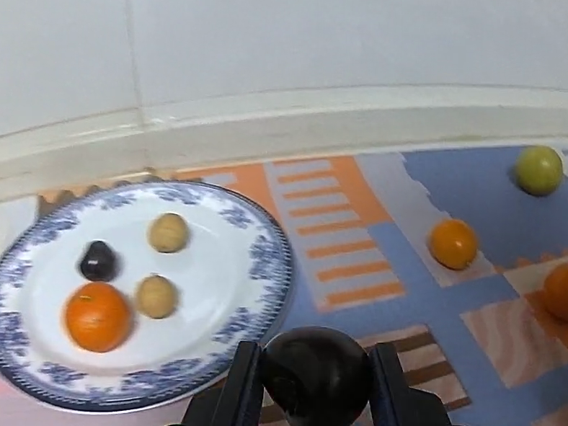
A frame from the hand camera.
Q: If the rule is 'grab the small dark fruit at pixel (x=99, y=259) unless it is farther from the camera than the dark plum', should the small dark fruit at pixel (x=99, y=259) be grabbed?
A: no
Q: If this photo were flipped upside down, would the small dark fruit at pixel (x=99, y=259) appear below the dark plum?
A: yes
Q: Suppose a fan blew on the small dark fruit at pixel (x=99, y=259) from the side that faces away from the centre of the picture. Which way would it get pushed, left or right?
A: right
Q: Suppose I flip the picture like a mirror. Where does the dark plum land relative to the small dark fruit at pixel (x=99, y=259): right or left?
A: left
